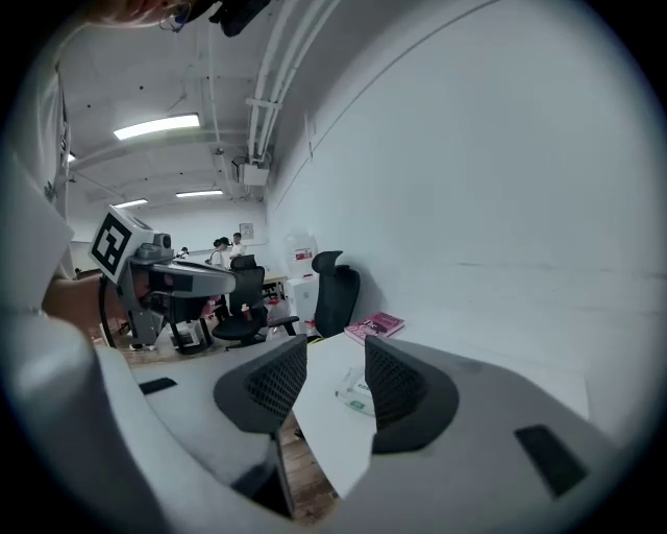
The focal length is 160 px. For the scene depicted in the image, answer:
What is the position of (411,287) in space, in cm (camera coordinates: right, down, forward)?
(35.3, 11.3, 69.3)

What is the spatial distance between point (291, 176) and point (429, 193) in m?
2.12

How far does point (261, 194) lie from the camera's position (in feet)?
16.10

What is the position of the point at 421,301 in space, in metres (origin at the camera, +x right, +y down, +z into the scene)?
(0.384, 0.174, 0.645)

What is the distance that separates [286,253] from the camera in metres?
1.65

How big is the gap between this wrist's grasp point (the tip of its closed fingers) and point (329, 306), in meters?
1.01

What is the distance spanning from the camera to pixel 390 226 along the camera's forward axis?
76.0cm

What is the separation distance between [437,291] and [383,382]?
0.62m

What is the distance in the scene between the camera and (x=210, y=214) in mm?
4326

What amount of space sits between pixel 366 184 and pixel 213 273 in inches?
35.83

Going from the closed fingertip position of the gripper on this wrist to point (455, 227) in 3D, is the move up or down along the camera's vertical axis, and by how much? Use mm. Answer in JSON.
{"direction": "up", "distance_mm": 180}

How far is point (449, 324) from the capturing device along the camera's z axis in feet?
1.73

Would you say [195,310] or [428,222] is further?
[428,222]

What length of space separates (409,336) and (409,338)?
0.054 feet

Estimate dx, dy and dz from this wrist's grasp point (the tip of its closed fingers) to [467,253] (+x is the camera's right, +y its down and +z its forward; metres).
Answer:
(0.466, -0.085, 0.349)

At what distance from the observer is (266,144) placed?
194.1cm

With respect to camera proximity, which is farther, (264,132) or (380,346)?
(264,132)

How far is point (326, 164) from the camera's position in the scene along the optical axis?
1227 millimetres

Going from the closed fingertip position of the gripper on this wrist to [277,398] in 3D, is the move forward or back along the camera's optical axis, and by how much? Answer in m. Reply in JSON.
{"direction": "back", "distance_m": 0.033}

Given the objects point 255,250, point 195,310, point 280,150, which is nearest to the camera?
point 195,310

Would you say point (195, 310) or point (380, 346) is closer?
point (380, 346)

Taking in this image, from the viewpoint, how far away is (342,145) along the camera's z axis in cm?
100.0

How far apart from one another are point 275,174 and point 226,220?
9.633 ft

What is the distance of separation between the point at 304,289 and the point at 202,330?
189.7cm

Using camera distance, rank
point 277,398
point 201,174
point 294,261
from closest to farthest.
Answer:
point 277,398
point 294,261
point 201,174

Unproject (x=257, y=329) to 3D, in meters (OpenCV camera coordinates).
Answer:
(-0.802, 0.680, 1.461)

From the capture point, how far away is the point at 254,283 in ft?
6.07
